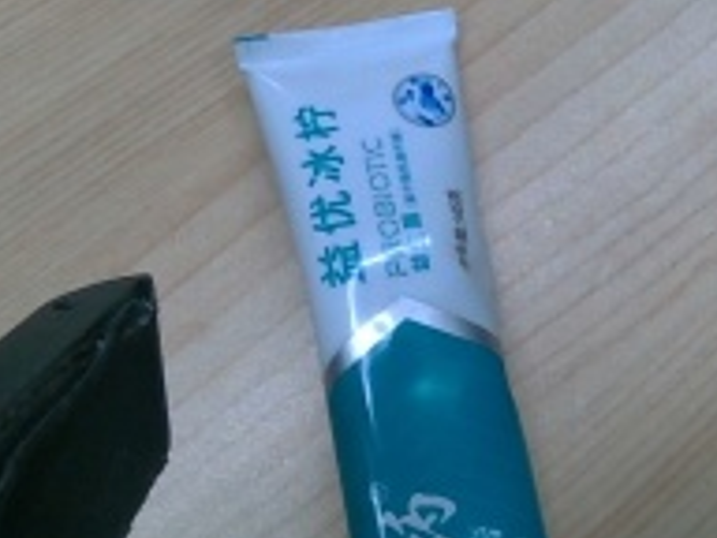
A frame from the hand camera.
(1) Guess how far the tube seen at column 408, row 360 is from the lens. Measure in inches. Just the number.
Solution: 5.6
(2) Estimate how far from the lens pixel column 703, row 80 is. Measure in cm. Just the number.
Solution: 16.6
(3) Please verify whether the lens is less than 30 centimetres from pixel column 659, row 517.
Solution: yes
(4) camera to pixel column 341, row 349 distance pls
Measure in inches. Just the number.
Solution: 5.7
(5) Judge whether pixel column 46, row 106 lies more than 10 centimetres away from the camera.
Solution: yes
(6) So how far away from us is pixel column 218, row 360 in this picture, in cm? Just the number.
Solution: 17.0
